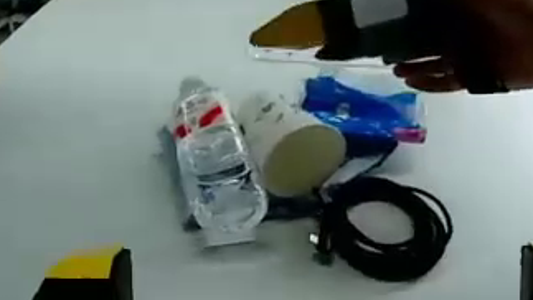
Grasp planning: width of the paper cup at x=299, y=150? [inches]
It's about 2.3 in across.
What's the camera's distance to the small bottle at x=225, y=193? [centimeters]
The small bottle at x=225, y=193 sits about 23.9 cm away.
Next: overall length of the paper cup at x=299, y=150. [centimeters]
My estimate is 8.2 cm.
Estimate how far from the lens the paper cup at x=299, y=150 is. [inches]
I'd estimate 10.1 in.
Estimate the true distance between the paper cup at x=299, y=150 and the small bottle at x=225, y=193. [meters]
It's about 0.063 m.
